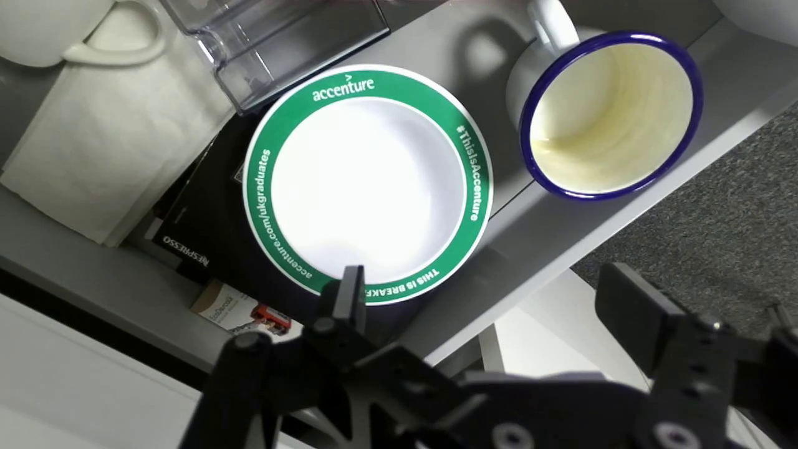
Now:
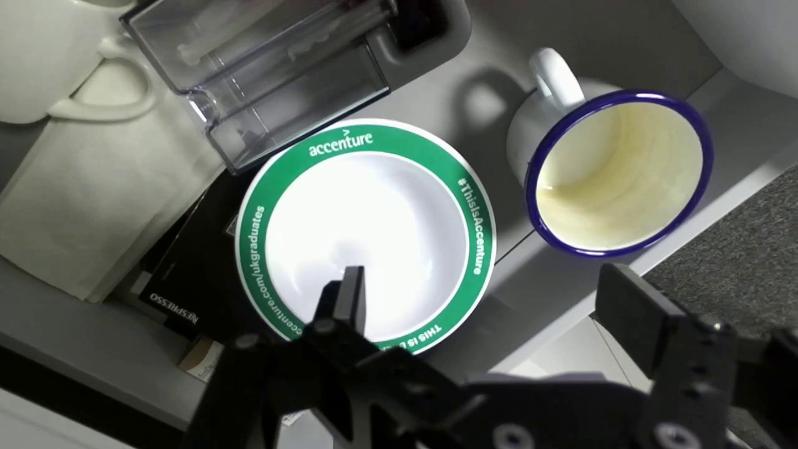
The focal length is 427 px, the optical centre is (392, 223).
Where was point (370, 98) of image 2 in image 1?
[370, 39]
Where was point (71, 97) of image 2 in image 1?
[84, 42]
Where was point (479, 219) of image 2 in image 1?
[476, 166]
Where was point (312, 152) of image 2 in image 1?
[315, 97]
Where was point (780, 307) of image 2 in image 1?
[784, 279]
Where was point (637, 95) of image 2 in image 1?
[631, 36]
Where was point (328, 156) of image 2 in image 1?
[331, 101]
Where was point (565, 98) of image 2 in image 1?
[560, 41]
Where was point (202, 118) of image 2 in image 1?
[210, 59]
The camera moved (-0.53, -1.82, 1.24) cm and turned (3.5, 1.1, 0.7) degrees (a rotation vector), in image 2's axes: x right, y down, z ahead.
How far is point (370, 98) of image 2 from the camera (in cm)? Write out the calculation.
In image 1: (370, 39)
Lens distortion: small
Without the rotation = (370, 39) rotated by (-3.5, -1.1, -0.7) degrees = (360, 69)
Parallax in y = 69 - 98 = -29 px
Pixels from centre = 69 - 223 = -154 px
Depth = (focal length * move down - pixels from centre * move ahead) / parallax = (427 * (-1.82) - (-154) * 1.24) / (-29) = (-777.14 - (-190.96)) / (-29) = -586.18 / (-29) = 20.2 cm
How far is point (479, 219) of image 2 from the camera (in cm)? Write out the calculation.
In image 1: (476, 166)
Lens distortion: small
Without the rotation = (476, 166) rotated by (-3.5, -1.1, -0.7) degrees = (466, 192)
Parallax in y = 192 - 219 = -27 px
Pixels from centre = 192 - 223 = -31 px
Depth = (focal length * move down - pixels from centre * move ahead) / parallax = (427 * (-1.82) - (-31) * 1.24) / (-27) = (-777.14 - (-38.44)) / (-27) = -738.7 / (-27) = 27.4 cm
